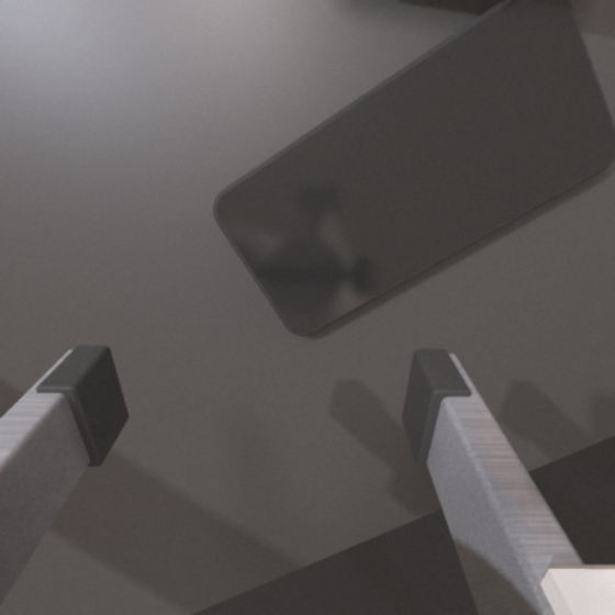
For the fingers to point straight at the point at (x=328, y=392), how much horizontal and vertical travel is needed?
About 2.3 centimeters to the right and 6.5 centimeters down.
Work out how much the end effector should move sideways and vertically to point at the point at (x=316, y=230).
It needs 1.6 centimeters to the right and 1.8 centimeters up.
Could you work out how far sideways the hand must move to line up with the phone at pixel (x=423, y=165)?
5.9 centimeters to the right, approximately.
